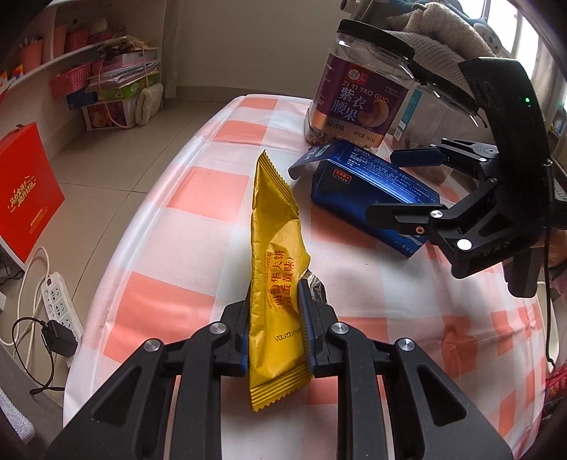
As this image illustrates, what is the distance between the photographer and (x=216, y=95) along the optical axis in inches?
37.15

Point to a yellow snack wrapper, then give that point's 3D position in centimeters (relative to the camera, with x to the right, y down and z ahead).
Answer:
(275, 248), at (-0.2, 0.8, 12.5)

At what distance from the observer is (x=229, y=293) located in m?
0.119

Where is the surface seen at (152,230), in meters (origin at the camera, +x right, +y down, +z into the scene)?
(-0.087, -0.003, 0.133)

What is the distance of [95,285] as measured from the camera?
12.72 inches

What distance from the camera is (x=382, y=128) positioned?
0.698 ft

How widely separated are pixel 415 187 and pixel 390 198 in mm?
41

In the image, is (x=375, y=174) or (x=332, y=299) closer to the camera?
(x=332, y=299)

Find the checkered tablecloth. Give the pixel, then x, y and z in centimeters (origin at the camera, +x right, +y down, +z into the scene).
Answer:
(160, 311), at (-6.5, 4.3, 10.2)

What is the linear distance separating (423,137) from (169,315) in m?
0.344

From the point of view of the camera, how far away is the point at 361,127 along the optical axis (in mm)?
216

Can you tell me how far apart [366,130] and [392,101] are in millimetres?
50

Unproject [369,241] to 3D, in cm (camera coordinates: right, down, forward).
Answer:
(7.3, 0.6, 16.5)

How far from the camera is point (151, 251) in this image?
4.86 inches

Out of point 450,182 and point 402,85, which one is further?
point 450,182

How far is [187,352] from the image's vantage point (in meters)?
0.061

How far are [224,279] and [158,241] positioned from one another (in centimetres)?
5.3

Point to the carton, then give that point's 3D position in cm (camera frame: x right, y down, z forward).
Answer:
[365, 184], at (6.4, -3.7, 14.9)

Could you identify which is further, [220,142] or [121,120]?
[121,120]

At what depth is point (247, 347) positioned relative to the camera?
0.071m

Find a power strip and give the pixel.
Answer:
(59, 304)
